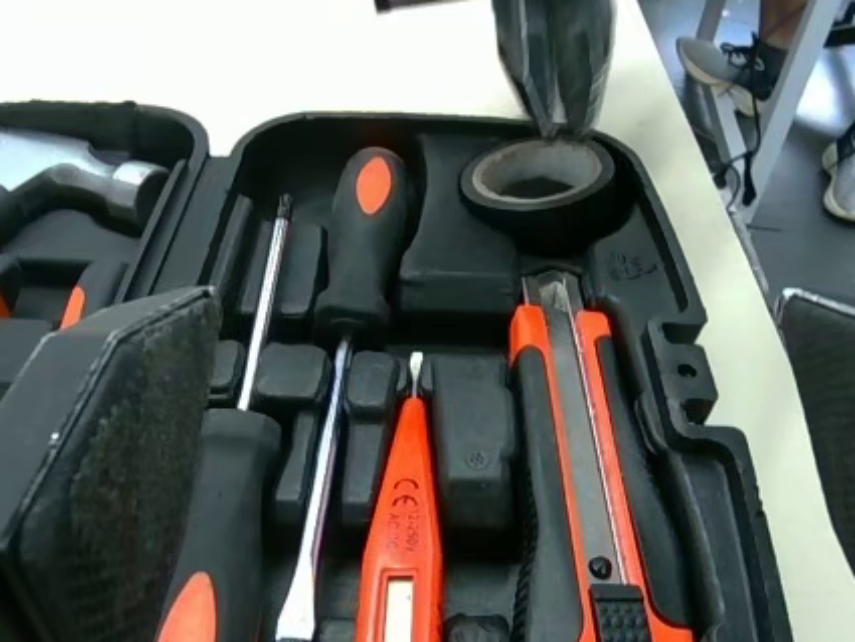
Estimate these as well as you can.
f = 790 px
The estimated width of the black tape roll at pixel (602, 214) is 4.8cm.
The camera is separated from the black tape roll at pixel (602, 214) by 25.7cm.
